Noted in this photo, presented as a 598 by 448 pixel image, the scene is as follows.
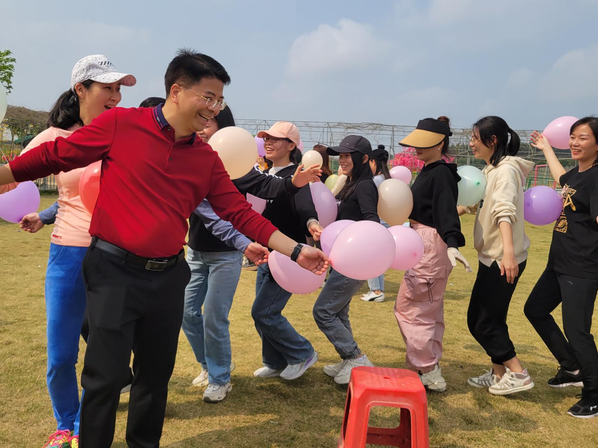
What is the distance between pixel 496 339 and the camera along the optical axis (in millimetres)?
3702

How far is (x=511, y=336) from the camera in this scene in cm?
533

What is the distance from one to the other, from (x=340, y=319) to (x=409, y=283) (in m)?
0.60

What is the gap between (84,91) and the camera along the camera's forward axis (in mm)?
2666

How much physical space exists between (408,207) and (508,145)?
921 mm

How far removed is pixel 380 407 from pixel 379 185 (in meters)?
1.57

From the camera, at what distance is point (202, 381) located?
367cm

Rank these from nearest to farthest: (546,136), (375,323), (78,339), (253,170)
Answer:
(78,339)
(253,170)
(546,136)
(375,323)

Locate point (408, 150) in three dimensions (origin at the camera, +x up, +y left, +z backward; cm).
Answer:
(199, -294, -1397)

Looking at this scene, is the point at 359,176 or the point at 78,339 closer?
the point at 78,339

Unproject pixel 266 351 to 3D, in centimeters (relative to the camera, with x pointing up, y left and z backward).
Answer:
(-96, 24, -388)

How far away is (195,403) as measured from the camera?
3370 mm

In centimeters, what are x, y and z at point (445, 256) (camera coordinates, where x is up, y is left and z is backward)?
(-23, -104, -367)

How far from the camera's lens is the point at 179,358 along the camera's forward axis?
4.18 meters

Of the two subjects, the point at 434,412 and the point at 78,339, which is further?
the point at 434,412

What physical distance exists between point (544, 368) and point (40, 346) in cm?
420

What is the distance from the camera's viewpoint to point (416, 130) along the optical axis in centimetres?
383

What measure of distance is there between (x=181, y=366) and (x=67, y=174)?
1987 millimetres

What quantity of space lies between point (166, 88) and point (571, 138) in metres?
2.85

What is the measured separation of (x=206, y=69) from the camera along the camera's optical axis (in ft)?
7.10

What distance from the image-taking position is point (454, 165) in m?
3.63

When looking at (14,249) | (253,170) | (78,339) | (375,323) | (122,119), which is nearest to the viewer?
(122,119)

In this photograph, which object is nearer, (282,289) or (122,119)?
(122,119)
